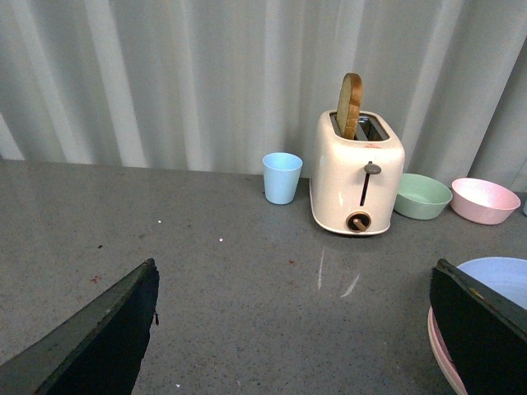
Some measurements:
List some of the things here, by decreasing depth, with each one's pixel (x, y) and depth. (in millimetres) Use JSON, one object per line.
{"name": "green bowl", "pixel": [419, 197], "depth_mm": 690}
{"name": "pink bowl", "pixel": [478, 201], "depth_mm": 681}
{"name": "light blue cup", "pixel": [282, 171], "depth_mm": 614}
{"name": "bread slice", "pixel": [351, 91], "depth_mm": 516}
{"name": "cream toaster", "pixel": [354, 183], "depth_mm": 507}
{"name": "light blue plate", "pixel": [507, 276], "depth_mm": 418}

